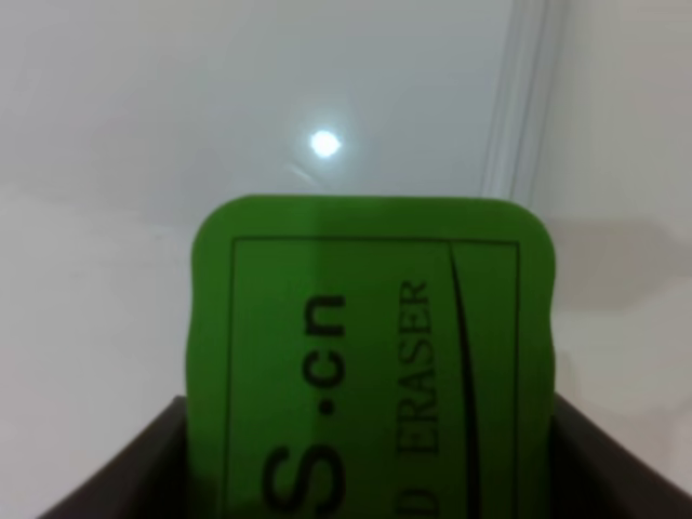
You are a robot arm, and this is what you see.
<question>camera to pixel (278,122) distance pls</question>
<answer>~0.248 m</answer>
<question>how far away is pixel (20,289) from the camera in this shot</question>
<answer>~0.257 m</answer>
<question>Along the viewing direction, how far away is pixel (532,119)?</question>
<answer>~0.244 m</answer>
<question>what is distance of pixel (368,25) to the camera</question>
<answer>~0.245 m</answer>
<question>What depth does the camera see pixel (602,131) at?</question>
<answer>~0.246 m</answer>
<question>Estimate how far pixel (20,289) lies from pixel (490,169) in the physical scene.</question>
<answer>~0.188 m</answer>
